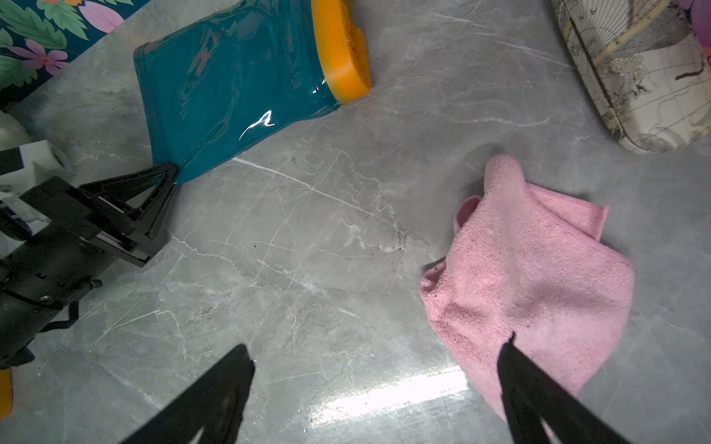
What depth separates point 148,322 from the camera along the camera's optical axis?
1.042 ft

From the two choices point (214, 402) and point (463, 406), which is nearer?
point (214, 402)

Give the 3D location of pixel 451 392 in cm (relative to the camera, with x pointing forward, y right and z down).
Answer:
(22.6, 7.9, 14.8)

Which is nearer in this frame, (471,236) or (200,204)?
(471,236)

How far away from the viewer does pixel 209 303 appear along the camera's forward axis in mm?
296

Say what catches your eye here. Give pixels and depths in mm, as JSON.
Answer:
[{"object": "patterned pouch", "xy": [634, 77], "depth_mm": 178}]

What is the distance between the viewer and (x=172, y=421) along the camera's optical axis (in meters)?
0.059

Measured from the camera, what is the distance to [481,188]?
0.759 feet

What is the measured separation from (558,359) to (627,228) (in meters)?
0.114

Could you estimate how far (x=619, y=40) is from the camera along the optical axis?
18.2 cm

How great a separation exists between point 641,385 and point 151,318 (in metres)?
0.502

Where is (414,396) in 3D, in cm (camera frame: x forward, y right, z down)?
(23.3, 4.7, 15.7)

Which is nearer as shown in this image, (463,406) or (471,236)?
(471,236)

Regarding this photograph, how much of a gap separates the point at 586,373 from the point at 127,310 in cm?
50.5

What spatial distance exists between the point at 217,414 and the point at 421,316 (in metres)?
0.192

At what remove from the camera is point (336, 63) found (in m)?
0.213

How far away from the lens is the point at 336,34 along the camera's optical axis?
0.683ft

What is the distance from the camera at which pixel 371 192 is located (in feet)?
0.836
